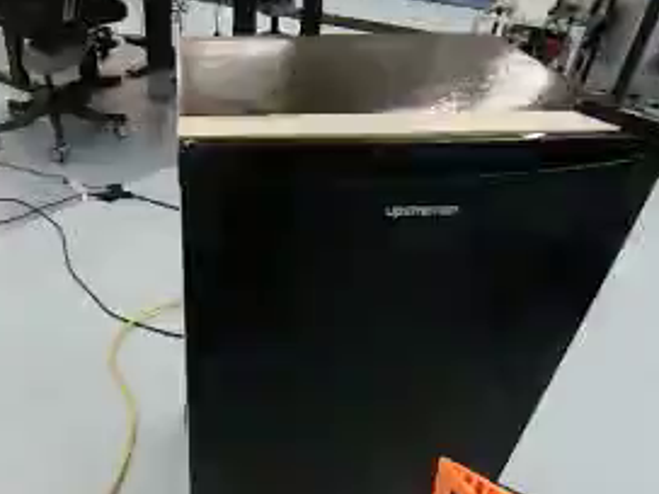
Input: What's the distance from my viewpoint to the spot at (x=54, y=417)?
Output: Approx. 118.2 cm
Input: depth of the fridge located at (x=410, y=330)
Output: Approx. 68.5 cm
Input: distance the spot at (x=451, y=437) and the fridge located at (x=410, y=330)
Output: Approx. 21.1 cm
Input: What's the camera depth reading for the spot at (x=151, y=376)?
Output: Approx. 134.5 cm
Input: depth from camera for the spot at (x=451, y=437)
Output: Approx. 80.0 cm
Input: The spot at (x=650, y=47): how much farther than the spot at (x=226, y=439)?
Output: Approx. 294.0 cm
